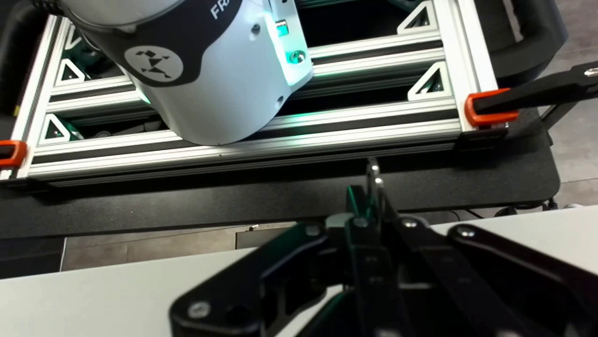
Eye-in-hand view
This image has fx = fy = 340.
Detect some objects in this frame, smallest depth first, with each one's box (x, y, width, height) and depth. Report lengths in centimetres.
- black orange clamp: [464, 61, 134, 68], 26.3 cm
- silver aluminum frame: [17, 0, 479, 183], 31.8 cm
- black orange clamp: [0, 140, 27, 28], 36.7 cm
- silver aluminum frame: [0, 15, 60, 165], 38.7 cm

